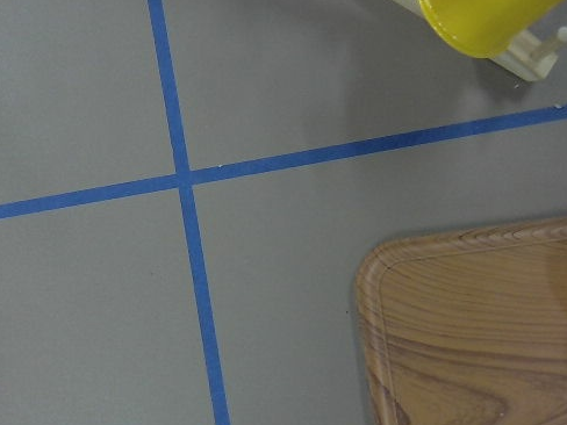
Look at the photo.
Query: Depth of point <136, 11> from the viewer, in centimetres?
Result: 38.7 centimetres.
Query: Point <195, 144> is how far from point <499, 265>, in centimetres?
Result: It comes to 22.3 centimetres.
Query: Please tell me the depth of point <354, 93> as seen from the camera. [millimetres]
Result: Depth: 381 millimetres.
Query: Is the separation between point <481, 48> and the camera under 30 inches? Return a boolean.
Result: True
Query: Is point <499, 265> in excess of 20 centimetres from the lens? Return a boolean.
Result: True
